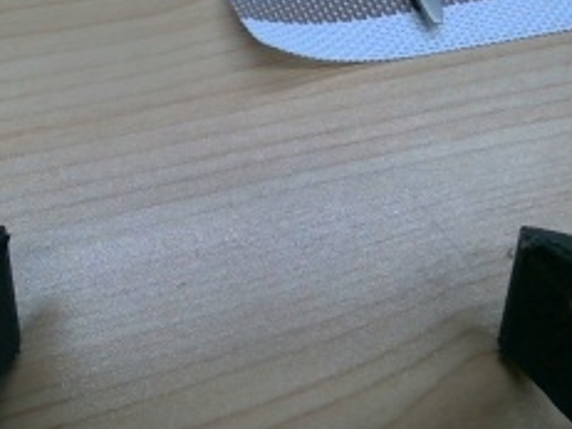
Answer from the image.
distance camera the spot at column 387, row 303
4.2 in

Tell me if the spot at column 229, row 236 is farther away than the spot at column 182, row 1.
no

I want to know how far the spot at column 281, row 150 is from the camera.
4.7 in

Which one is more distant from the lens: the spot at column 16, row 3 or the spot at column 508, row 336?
the spot at column 16, row 3

